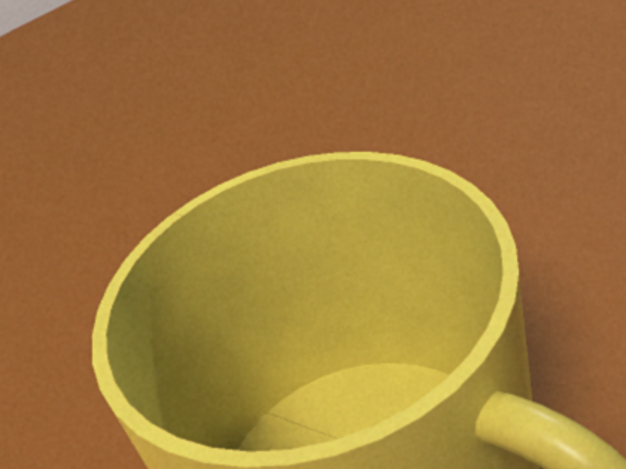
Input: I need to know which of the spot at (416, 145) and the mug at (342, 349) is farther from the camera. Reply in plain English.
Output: Measured from the camera, the farther of the spot at (416, 145) and the mug at (342, 349) is the spot at (416, 145).
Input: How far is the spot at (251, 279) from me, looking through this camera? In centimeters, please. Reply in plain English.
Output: The spot at (251, 279) sits 22.4 cm from the camera.
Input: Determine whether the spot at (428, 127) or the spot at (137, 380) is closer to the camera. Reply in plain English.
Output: Out of the spot at (428, 127) and the spot at (137, 380), closest to the camera is the spot at (137, 380).
